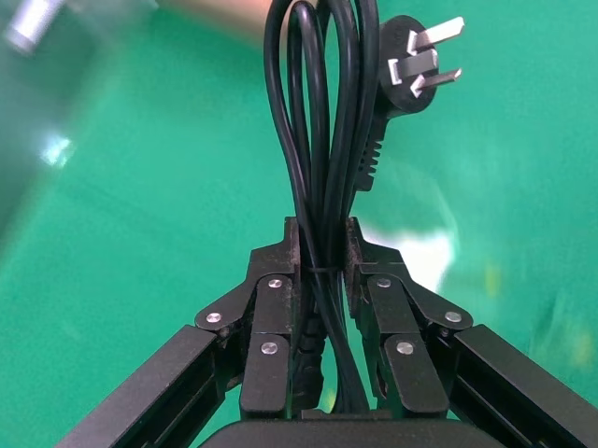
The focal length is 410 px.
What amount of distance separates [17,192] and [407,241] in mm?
360

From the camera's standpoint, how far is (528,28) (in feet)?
0.982

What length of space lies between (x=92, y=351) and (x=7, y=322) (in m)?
0.096

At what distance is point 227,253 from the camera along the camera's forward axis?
326 mm

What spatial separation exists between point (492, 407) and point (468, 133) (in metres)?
0.246

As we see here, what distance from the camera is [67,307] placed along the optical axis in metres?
0.352

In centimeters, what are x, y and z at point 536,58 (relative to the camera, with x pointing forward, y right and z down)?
(29.5, 17.3, -12.1)

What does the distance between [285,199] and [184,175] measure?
3.58 inches

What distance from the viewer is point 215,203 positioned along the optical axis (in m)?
0.334

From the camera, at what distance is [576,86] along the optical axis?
0.286 m

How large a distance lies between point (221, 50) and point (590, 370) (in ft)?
1.203

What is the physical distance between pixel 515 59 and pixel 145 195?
12.24 inches

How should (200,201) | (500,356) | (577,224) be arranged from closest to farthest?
(500,356) → (577,224) → (200,201)

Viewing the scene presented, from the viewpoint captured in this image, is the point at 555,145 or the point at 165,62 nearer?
the point at 555,145

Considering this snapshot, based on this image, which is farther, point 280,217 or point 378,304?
point 280,217

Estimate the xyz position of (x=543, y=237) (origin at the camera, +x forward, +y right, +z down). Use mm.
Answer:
(278, 168, 9)

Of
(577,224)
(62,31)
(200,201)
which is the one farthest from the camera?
(62,31)

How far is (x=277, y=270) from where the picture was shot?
129 millimetres

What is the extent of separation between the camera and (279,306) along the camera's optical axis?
0.110 m

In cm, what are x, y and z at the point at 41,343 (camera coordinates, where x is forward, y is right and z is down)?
(35.4, -22.7, 10.5)

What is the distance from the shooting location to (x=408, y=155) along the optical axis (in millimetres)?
307

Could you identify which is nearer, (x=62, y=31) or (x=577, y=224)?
(x=577, y=224)

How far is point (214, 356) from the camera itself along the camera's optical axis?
10.2 cm
